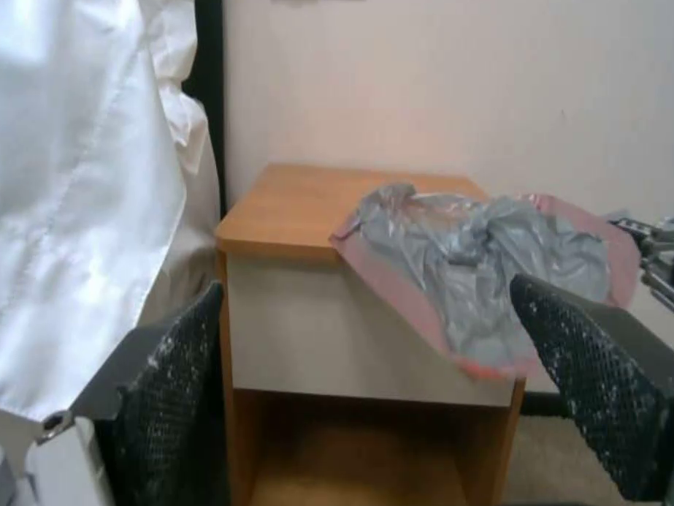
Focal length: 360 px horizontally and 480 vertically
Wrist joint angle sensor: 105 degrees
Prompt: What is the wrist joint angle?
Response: 105 degrees

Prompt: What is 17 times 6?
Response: 17 times 6 is 102.

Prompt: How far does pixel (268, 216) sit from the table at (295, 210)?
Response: 42 mm

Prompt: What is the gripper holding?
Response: Nothing

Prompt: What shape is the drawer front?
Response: Rectangular

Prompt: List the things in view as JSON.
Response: ["wooden nightstand", "grey and pink plastic bag", "white fabric", "wall", "gripper fingers"]

